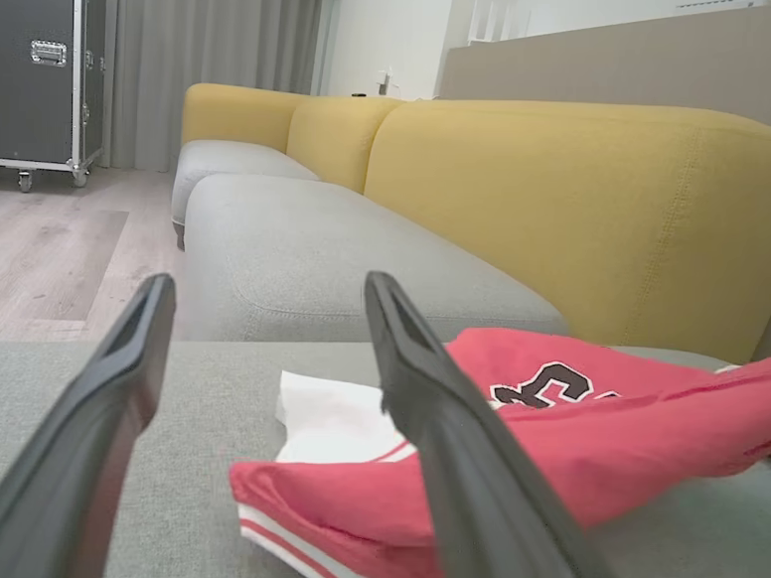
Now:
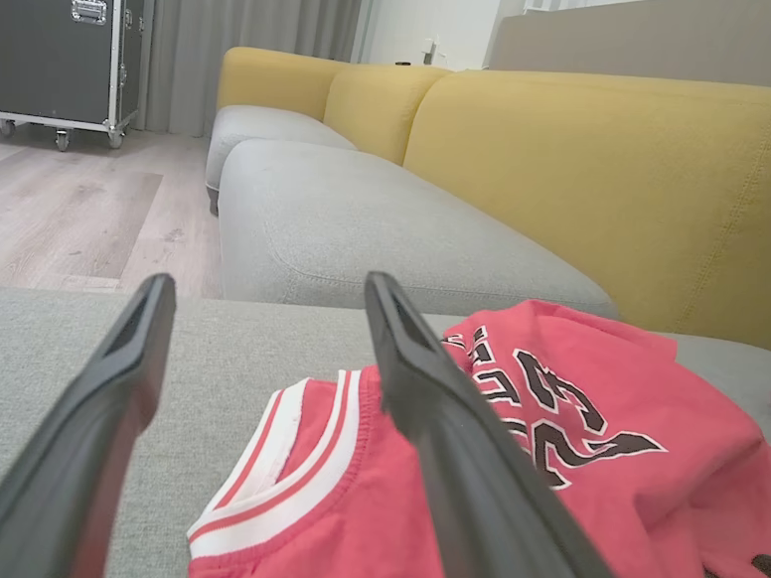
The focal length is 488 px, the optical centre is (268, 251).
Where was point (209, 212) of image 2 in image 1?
[175, 247]
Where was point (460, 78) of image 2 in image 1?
[413, 108]
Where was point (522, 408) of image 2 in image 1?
hidden
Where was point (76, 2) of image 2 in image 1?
[35, 45]
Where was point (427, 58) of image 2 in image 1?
[382, 89]
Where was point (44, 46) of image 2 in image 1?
[4, 89]
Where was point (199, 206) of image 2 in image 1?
[165, 241]
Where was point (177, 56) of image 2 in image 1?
[140, 93]
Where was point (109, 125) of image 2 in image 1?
[73, 164]
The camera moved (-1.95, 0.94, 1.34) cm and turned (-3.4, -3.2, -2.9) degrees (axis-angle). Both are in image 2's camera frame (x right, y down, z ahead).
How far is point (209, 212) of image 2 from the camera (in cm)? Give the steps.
In image 1: (175, 247)
Lens distortion: small
With the camera's turn undone = (175, 247) rotated by (3.4, 3.2, 2.9) degrees = (204, 214)
Disparity in x = 204 − 209 = -5 px, too small to triangulate
Estimated depth ≈ 192.5 cm
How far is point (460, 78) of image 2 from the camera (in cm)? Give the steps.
In image 1: (413, 108)
Lens distortion: small
With the camera's turn undone = (413, 108) rotated by (3.4, 3.2, 2.9) degrees = (454, 81)
Disparity in x = 454 − 460 = -6 px, too small to triangulate
Estimated depth ≈ 146.1 cm
